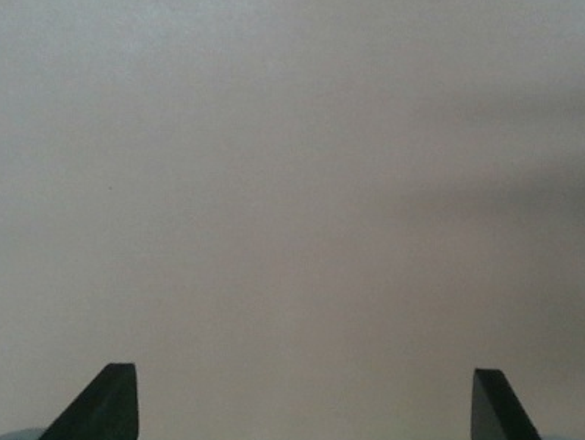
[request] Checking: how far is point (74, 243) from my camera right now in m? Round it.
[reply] I'd estimate 0.66 m.
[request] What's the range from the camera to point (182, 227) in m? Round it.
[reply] Its depth is about 0.64 m.
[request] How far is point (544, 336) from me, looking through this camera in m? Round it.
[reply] The depth is 0.64 m.
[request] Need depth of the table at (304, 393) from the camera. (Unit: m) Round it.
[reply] Somewhere near 0.69 m.
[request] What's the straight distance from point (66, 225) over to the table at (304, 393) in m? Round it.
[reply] Around 0.33 m.
